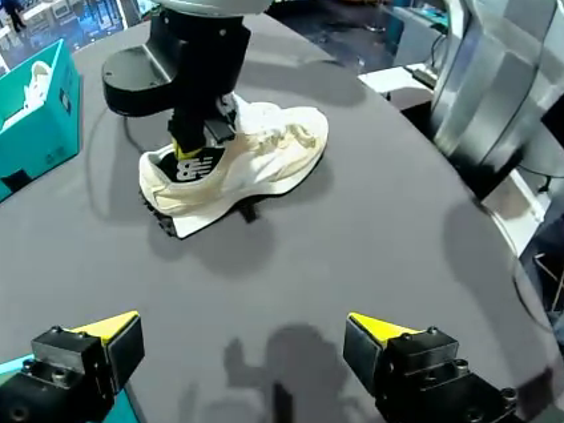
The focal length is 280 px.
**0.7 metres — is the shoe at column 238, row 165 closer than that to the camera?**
Yes

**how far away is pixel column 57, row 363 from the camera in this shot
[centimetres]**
Maybe 5.0 centimetres.

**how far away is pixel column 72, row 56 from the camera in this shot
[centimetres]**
Roughly 67.9 centimetres from the viewpoint.

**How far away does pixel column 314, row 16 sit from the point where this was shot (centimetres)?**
Roughly 249.4 centimetres from the viewpoint.

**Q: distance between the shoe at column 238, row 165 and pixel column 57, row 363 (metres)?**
About 0.296 metres, straight-line.

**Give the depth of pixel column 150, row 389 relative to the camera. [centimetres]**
25.9 centimetres from the camera.

